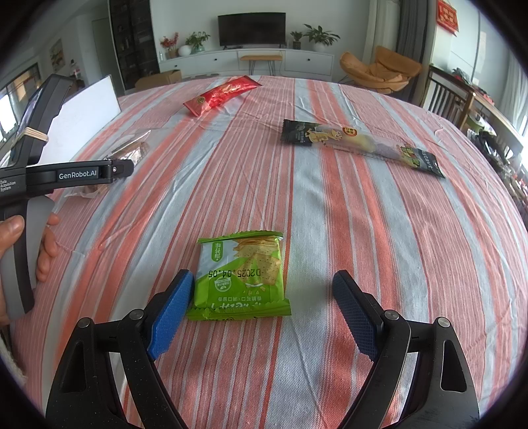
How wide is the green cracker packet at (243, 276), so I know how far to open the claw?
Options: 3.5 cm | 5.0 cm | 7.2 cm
5.0 cm
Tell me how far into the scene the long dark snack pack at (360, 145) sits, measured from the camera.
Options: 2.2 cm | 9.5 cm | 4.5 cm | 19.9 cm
19.9 cm
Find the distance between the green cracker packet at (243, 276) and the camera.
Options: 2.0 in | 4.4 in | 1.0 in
4.4 in
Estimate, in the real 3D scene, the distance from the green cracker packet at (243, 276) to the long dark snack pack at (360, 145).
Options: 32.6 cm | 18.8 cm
18.8 cm
